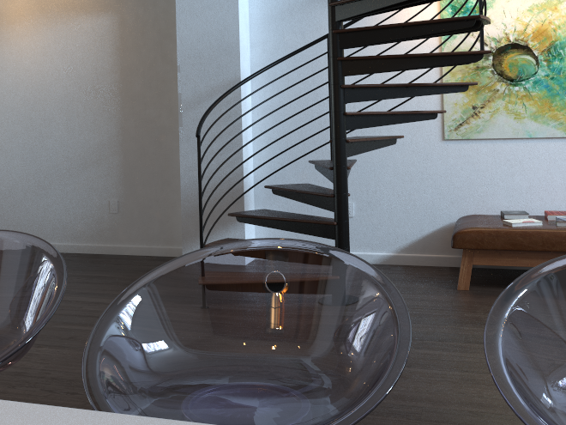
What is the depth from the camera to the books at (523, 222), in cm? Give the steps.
Edge pixels: (504, 223), (543, 222)
Actual size across the view ≈ 28.5 cm
Size in the image = √((543 − 504)² + (223 − 222)²) = 39 px
Focal length ≈ 760 px
Distance from the camera = focal length × actual size / size in the image = 760 × 28.5 / 39 = 555.4 cm
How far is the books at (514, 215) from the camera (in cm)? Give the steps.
Edge pixels: (500, 215), (529, 215)
Actual size across the view ≈ 22.6 cm
Size in the image = 529 − 500 = 29 px
Distance from the camera = focal length × actual size / size in the image = 760 × 22.6 / 29 = 592.3 cm
